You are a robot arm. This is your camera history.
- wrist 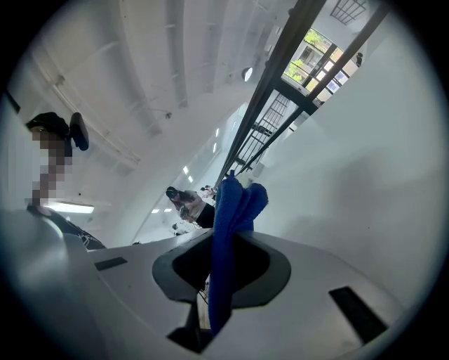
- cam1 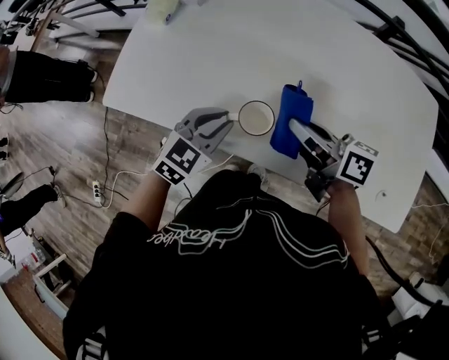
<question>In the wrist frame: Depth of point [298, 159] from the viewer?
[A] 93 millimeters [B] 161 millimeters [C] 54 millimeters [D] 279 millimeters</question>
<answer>[D] 279 millimeters</answer>
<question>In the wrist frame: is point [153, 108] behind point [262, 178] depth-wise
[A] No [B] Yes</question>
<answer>[B] Yes</answer>
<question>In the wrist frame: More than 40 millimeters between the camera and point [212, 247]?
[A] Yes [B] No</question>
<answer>[A] Yes</answer>
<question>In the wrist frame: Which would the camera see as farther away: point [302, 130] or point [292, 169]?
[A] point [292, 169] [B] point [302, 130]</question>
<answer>[B] point [302, 130]</answer>
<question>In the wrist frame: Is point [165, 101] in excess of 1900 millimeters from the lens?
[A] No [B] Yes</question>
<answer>[B] Yes</answer>
